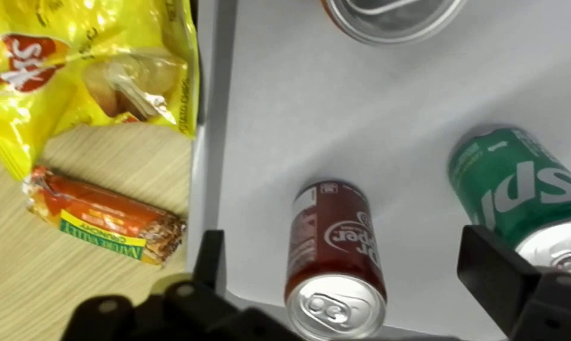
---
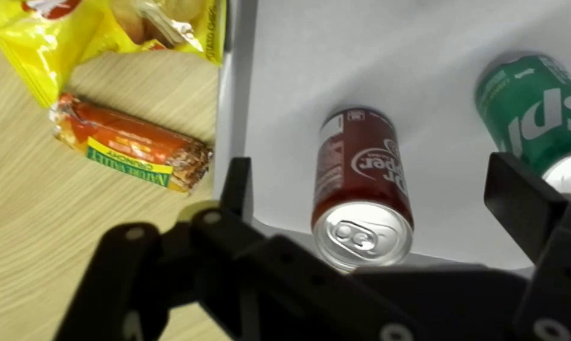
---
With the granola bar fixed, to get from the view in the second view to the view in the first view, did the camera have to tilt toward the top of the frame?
yes
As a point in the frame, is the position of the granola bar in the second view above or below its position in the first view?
above
